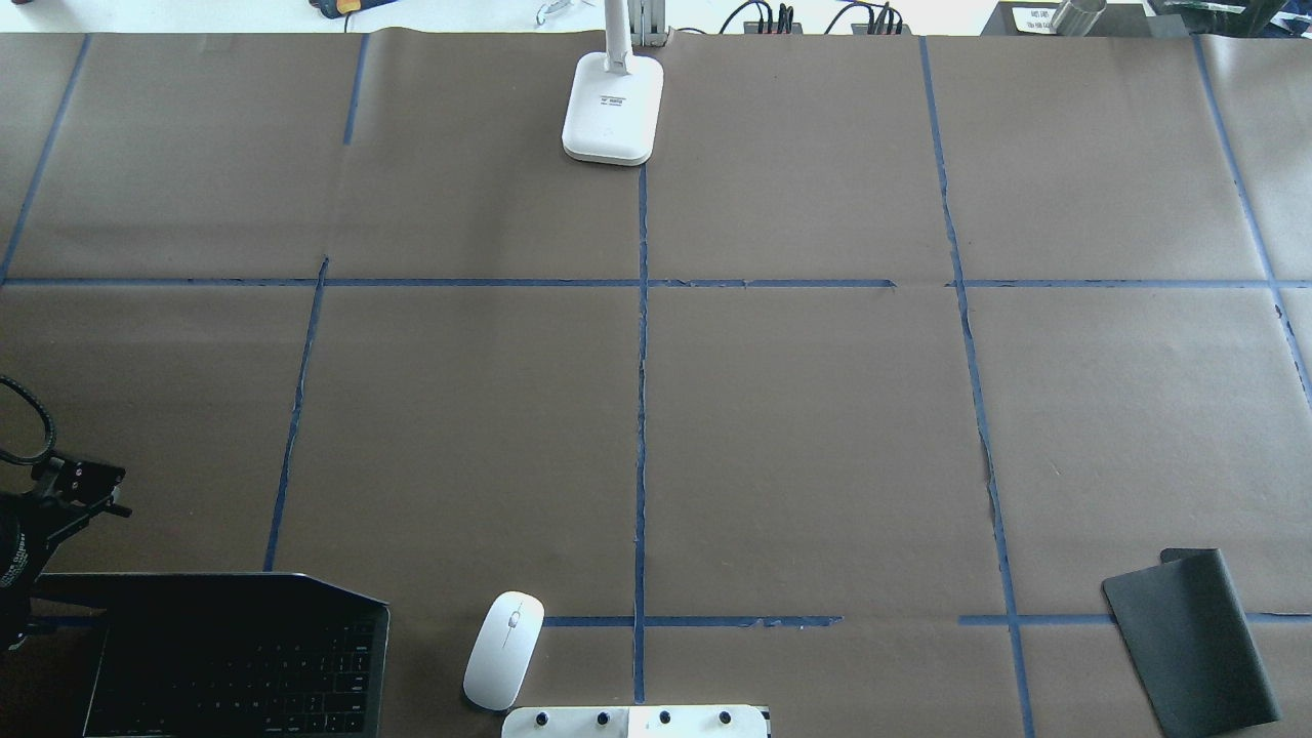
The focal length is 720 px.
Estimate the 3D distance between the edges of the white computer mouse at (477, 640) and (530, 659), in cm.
5.8
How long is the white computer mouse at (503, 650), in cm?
11.7
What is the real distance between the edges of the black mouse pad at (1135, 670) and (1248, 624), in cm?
12.7
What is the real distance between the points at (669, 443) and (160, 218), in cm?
72.1
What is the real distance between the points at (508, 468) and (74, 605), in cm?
47.0
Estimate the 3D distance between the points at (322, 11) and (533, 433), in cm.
85.7
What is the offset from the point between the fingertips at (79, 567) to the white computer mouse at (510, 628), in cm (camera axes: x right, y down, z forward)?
28.7, 11.5, 18.8
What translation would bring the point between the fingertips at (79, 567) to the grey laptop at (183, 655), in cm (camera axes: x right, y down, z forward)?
-4.7, 14.3, 19.0
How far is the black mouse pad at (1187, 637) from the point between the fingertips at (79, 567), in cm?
102.6
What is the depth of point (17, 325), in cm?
86.1
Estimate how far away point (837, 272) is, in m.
0.90
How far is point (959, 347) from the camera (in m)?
0.86
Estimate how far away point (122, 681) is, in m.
0.72
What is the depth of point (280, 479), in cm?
80.2
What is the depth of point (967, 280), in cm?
89.9
